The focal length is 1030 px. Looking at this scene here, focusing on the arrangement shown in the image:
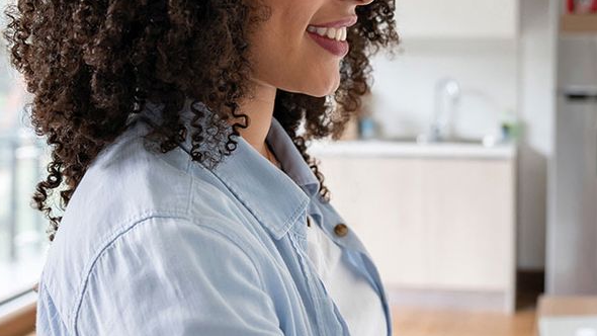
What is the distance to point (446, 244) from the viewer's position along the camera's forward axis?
552cm

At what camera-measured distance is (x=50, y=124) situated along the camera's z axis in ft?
3.23

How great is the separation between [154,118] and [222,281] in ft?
0.68

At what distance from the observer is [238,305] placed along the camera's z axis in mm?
762

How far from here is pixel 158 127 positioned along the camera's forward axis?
35.1 inches

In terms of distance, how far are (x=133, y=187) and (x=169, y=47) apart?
14cm

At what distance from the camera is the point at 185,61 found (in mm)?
911

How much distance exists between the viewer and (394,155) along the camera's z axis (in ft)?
18.3

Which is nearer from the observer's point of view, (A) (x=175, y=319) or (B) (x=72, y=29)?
(A) (x=175, y=319)

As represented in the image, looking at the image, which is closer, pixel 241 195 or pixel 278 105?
pixel 241 195

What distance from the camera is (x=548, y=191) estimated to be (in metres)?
5.55

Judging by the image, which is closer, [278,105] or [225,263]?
[225,263]

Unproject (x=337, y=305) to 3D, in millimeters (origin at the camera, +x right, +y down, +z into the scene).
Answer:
(40, 138, 1044)

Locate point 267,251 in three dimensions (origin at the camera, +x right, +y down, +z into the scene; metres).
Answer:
(-0.03, 0.07, 0.87)

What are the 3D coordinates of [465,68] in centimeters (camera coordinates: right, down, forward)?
(102, -61, 618)

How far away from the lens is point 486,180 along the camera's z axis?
543 centimetres

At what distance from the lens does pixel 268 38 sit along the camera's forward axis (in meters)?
0.97

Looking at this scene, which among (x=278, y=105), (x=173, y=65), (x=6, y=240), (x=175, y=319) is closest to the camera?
(x=175, y=319)

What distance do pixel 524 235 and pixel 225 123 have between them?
543 cm

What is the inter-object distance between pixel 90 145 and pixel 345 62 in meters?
0.53

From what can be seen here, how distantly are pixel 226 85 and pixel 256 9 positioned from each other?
0.08 meters

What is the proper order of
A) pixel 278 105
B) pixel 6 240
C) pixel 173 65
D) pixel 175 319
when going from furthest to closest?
pixel 6 240 > pixel 278 105 > pixel 173 65 > pixel 175 319

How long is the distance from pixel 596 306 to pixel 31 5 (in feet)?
8.00
